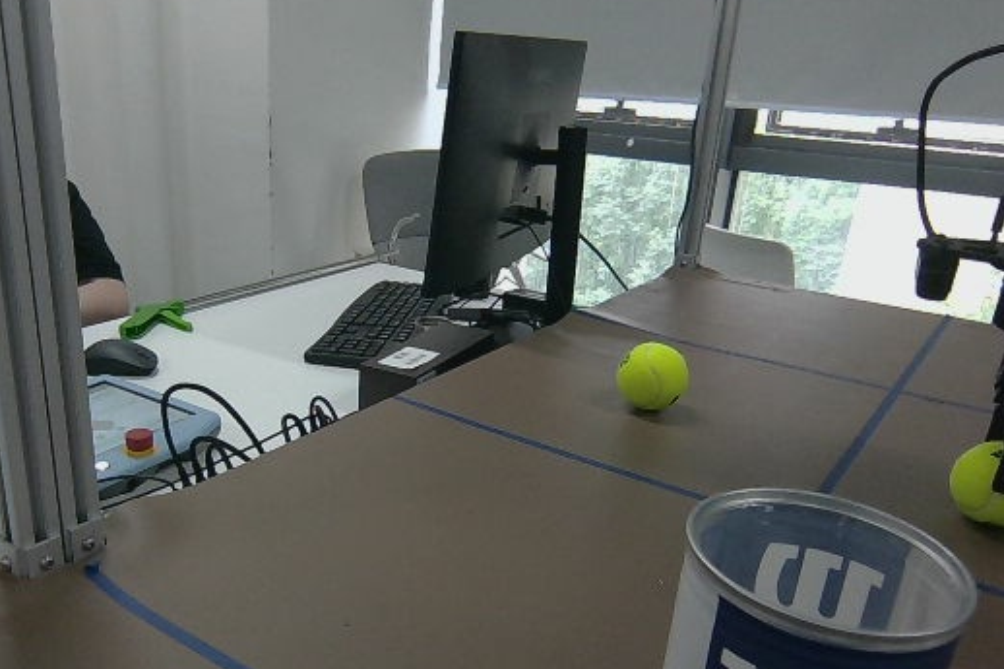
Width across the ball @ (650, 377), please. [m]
0.066 m

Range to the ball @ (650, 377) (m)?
0.882 m

